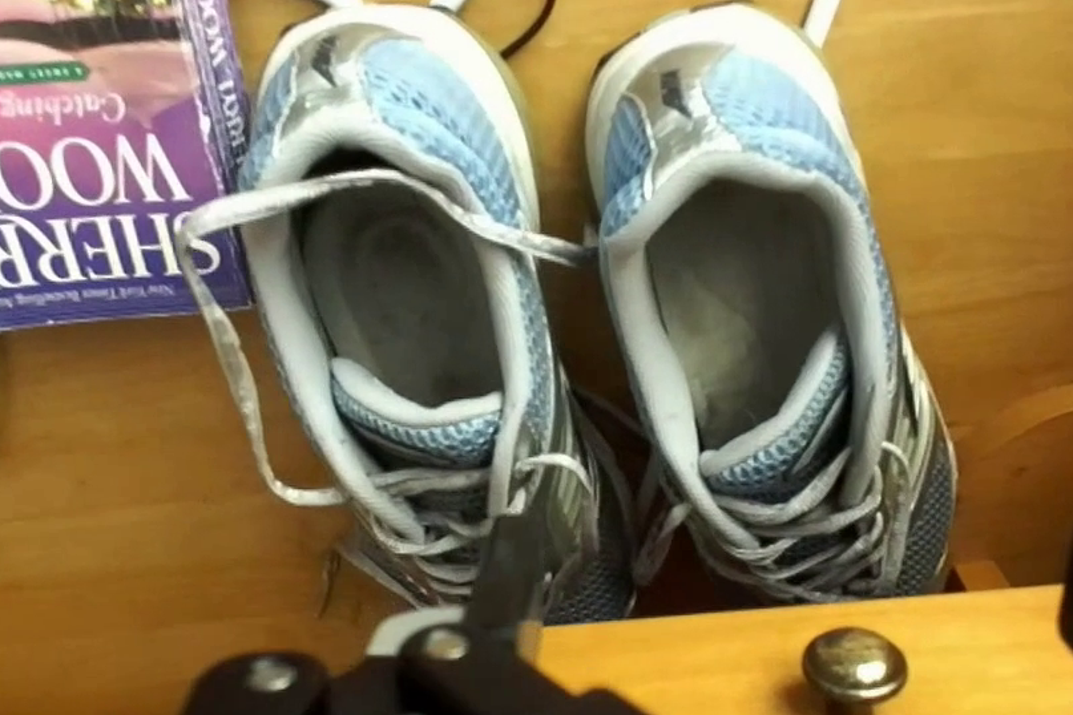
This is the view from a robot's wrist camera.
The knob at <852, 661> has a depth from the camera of 0.207 m.
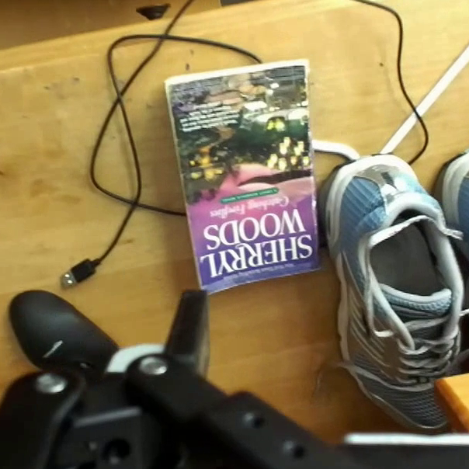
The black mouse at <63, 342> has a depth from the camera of 0.497 m.
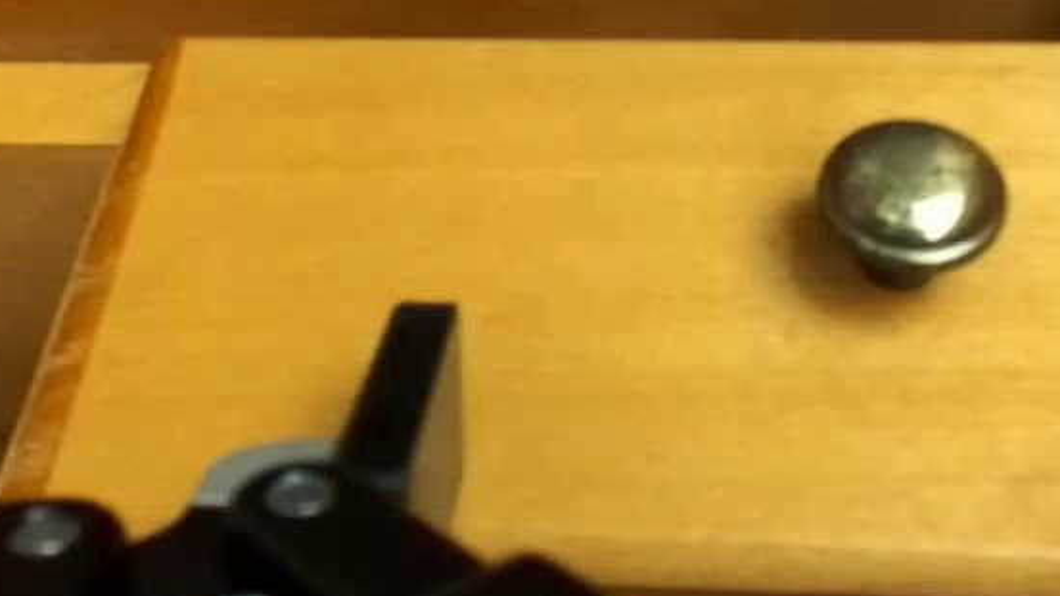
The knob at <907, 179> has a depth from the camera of 0.164 m.
